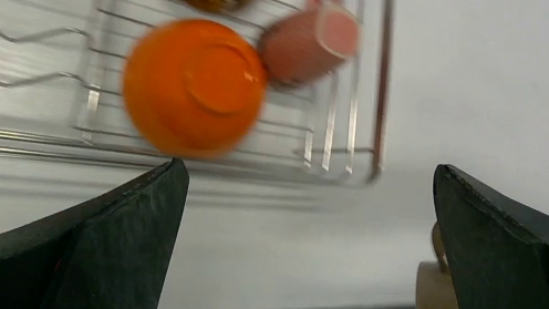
the smooth orange bowl how wide
(in centimetres) Digits only.
Answer: 10.3
The smooth orange bowl @ (193, 75) and the pink cup @ (303, 45): distance (centimetres)? Digits only.
Answer: 8.9
How far does the smooth orange bowl lie from the point of view of this shot (centimetres)? Digits only.
Answer: 30.8
